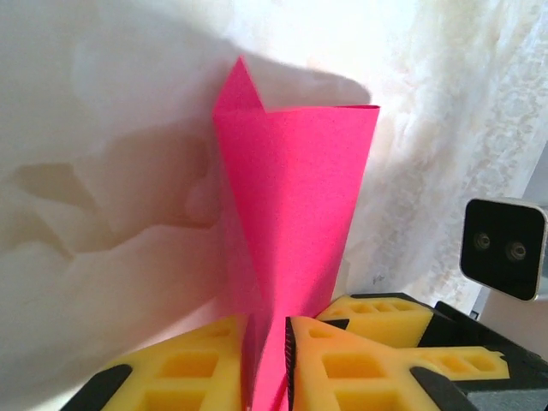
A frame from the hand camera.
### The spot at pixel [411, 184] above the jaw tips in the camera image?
Yes.

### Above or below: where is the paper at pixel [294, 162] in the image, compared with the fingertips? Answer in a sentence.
In the image, the paper at pixel [294, 162] is above the fingertips.

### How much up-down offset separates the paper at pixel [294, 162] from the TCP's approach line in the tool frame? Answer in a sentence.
Seen from the wrist camera, the paper sits off the gripper axis vertically, at 4.1 cm up.

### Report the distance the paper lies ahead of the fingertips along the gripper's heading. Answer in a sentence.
The forward offset of the paper from the gripper's fingertips along the tool axis is 2.5 cm.

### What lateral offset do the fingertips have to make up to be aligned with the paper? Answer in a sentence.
Measured left/right from the fingertips, the paper sits 0.6 cm right.

